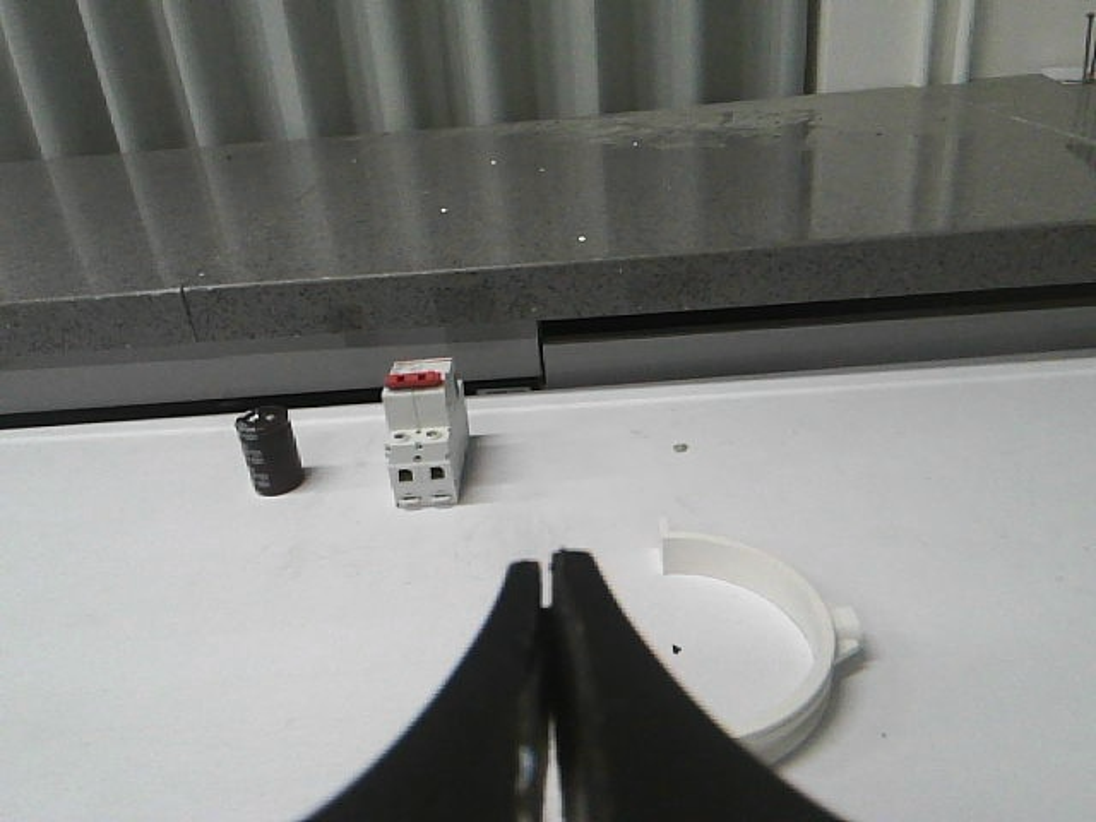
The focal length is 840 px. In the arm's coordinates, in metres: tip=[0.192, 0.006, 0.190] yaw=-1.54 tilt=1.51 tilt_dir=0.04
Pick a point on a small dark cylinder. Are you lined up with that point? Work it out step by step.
Small dark cylinder: pixel (268, 451)
Spot straight below the gripper: below the image
Gap right in the image ~ -0.178 m
Gap up in the image ~ 0.336 m
Image right, in the arm's axes = (cos(yaw), sin(yaw)) = (cos(-1.54), sin(-1.54)) = (0.031, -1.000)
Image up, in the arm's axes = (-sin(yaw), cos(yaw)) = (1.000, 0.031)
Move = gap right * image right + gap up * image up = -0.178 * (0.031, -1.000) + 0.336 * (1.000, 0.031) = (0.330, 0.188) m
New position = tip + move = (0.192, 0.006) + (0.330, 0.188) = (0.522, 0.194) m
Length of the move = sqrt(0.330**2 + 0.188**2) = 0.380 m
Lined up (within 0.02 m)? 0.380 >= 0.02, so no
